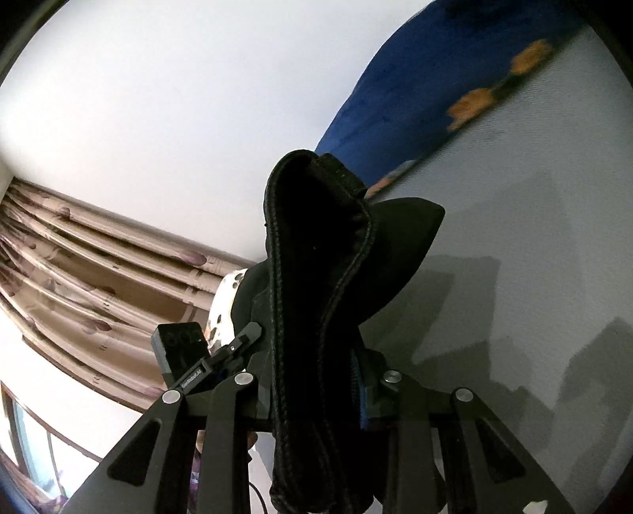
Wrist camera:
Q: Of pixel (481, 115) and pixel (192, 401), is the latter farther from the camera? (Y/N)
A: N
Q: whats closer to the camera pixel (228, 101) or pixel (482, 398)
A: pixel (482, 398)
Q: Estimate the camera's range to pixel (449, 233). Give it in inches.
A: 7.4 inches
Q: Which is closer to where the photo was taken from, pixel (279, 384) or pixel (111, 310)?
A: pixel (279, 384)
